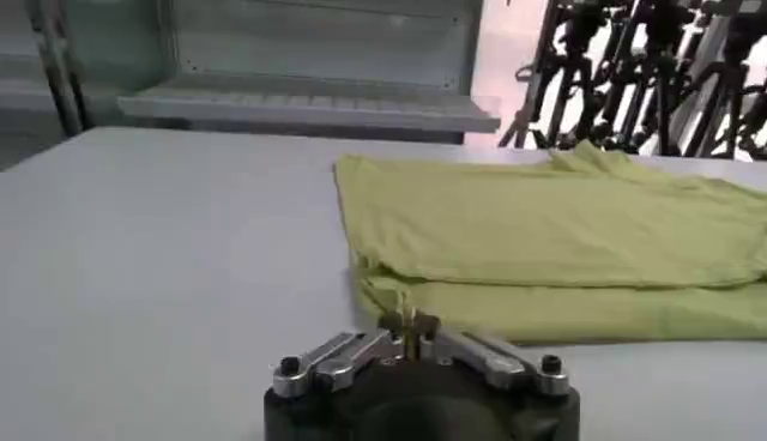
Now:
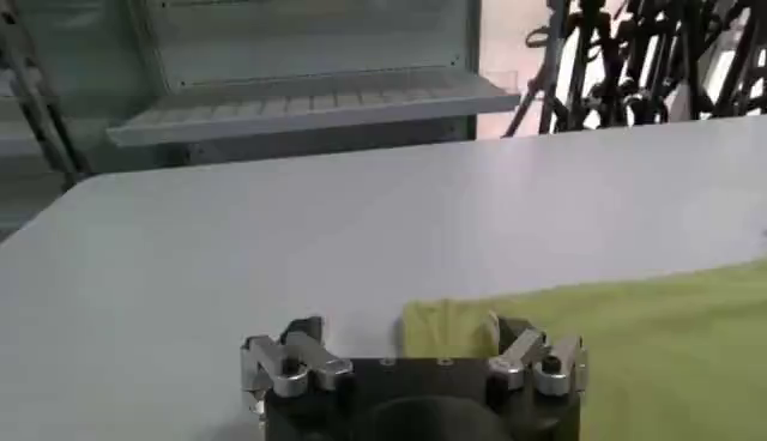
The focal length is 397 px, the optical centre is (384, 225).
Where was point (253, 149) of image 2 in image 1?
hidden
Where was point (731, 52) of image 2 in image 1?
[700, 112]
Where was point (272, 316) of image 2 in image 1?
[238, 238]
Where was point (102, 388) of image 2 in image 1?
[99, 264]
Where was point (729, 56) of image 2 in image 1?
[698, 116]
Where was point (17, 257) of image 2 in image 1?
[36, 176]
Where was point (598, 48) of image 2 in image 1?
[577, 88]
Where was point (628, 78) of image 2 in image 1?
[604, 120]
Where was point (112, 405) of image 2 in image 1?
[106, 274]
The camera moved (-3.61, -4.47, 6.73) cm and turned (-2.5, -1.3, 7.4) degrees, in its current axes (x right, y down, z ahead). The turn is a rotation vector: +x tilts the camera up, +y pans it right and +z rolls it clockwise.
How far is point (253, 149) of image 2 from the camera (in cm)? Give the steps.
Match in image 1: hidden, so can't triangulate
Estimated depth ≈ 118.3 cm
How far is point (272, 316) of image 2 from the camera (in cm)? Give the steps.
Match in image 1: (238, 238)
Lens distortion: small
Without the rotation = (238, 238) rotated by (2.5, 1.3, -7.4) degrees = (250, 239)
Disparity in y = 239 − 316 = -77 px
Pixels from centre = 239 − 225 = 14 px
Depth = (focal length × move down − pixels from centre × move ahead) ÷ disparity = (397 × (-4.47) − 14 × 6.73) ÷ (-77) = (-1774.59 − 94.22) ÷ (-77) = -1868.81 ÷ (-77) = 24.3 cm
